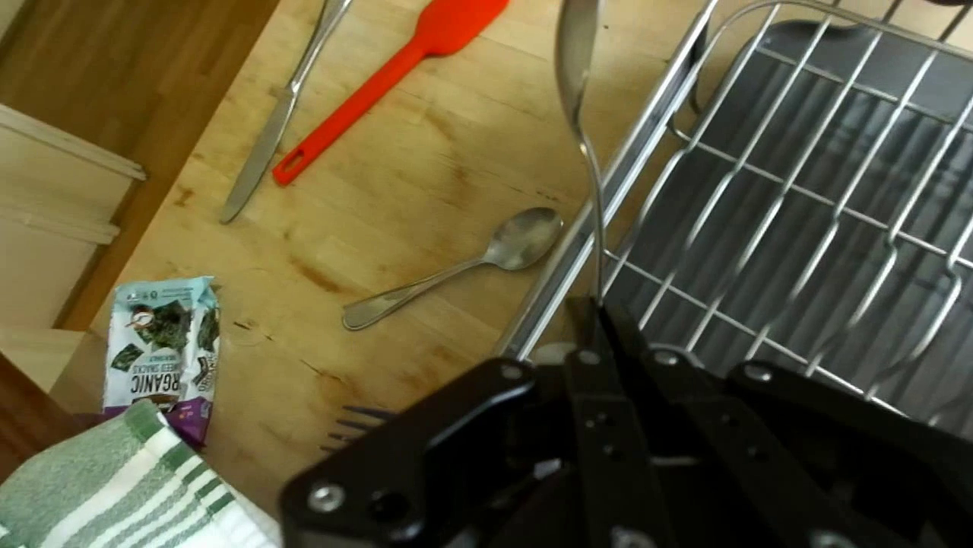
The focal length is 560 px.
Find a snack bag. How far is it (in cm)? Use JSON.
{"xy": [163, 342], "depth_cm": 45.4}
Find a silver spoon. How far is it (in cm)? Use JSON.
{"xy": [580, 64], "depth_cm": 15.8}
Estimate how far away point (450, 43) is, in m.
0.47
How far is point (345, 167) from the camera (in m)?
0.48
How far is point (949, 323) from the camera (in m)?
0.31
